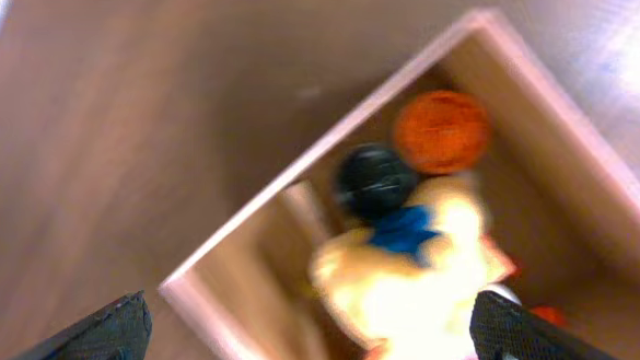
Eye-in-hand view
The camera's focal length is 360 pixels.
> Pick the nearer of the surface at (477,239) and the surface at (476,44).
the surface at (476,44)
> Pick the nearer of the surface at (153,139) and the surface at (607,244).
the surface at (607,244)
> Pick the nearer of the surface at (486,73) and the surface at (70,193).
the surface at (486,73)
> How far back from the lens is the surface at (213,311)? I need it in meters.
around 0.18 m
